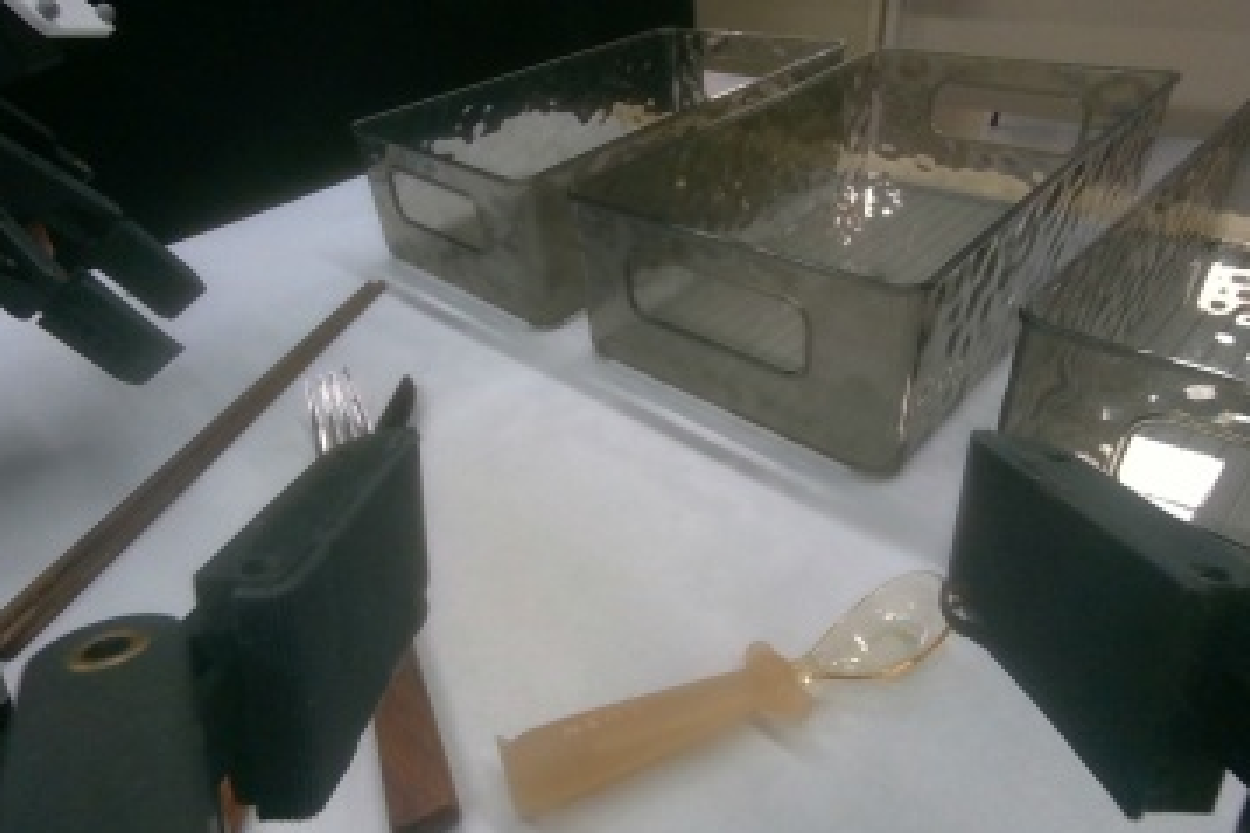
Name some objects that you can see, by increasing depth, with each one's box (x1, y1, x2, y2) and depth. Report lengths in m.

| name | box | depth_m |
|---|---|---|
| spoon with beige handle | [497, 570, 949, 816] | 0.183 |
| transparent gray plastic bin | [354, 28, 844, 326] | 0.350 |
| transparent gray plastic bin | [571, 49, 1176, 472] | 0.392 |

